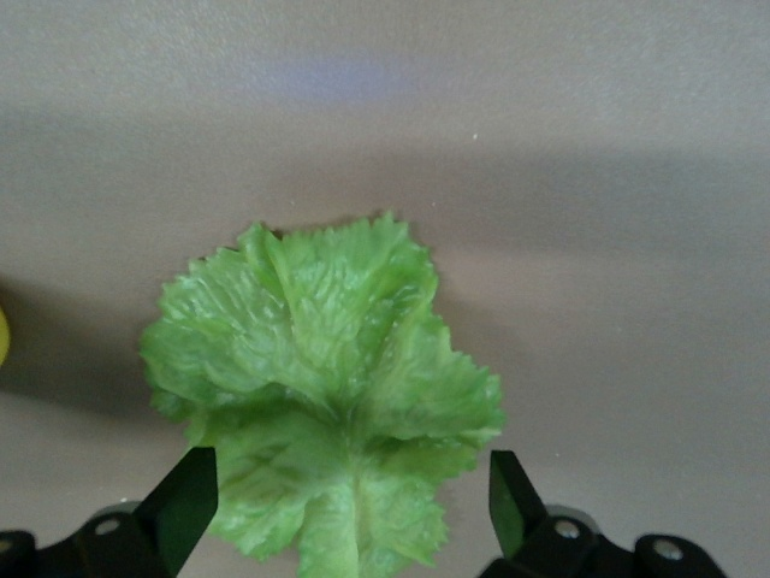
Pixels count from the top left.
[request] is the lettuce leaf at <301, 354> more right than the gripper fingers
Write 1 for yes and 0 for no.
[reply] 0
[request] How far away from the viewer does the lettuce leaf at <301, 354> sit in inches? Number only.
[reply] 6.1
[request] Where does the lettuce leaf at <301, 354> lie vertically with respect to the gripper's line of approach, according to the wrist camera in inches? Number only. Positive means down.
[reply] -1.6
